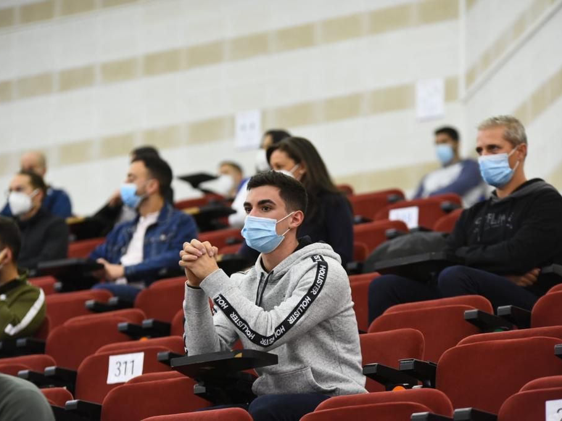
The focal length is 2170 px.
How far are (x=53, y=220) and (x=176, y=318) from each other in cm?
318

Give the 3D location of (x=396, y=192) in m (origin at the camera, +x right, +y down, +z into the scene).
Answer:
(0.65, -0.10, 12.19)

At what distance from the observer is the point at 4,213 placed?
1158cm

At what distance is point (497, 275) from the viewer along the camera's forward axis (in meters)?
7.05

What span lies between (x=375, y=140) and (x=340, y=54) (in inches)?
32.4

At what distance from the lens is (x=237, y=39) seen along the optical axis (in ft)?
54.2

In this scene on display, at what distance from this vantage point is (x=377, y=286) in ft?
24.0

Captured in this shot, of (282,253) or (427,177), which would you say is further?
(427,177)

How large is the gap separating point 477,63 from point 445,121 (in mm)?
569

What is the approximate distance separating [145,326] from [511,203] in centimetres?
136

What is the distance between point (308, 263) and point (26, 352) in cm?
254

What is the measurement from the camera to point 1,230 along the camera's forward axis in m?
8.52

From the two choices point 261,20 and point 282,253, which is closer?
point 282,253

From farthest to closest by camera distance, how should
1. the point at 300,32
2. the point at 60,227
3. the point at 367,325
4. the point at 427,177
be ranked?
the point at 300,32 > the point at 427,177 > the point at 60,227 > the point at 367,325

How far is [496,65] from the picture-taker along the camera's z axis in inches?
538

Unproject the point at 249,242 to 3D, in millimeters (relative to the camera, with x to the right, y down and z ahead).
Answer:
(-85, 87, 5895)

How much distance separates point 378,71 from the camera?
15393 mm

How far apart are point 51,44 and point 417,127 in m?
4.00

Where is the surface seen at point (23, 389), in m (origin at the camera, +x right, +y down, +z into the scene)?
(-0.47, 0.33, 3.99)

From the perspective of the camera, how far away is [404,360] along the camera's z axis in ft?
17.8

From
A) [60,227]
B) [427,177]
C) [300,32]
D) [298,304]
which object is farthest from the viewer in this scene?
[300,32]

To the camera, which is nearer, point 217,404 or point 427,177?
point 217,404

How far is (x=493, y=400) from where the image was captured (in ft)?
17.9
